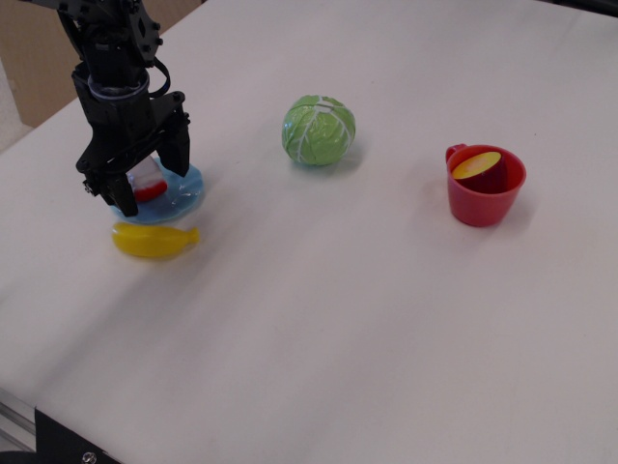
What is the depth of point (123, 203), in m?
0.445
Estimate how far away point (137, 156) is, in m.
0.446
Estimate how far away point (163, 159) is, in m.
0.497
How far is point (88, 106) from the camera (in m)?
0.422
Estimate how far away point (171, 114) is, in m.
0.461
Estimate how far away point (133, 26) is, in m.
0.355
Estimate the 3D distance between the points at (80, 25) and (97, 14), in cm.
5.0
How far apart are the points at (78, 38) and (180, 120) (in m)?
0.105
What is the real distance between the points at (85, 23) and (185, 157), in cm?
13.4
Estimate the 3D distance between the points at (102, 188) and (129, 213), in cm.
3.5
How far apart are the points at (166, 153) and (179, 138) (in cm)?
2.9
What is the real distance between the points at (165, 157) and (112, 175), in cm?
7.4
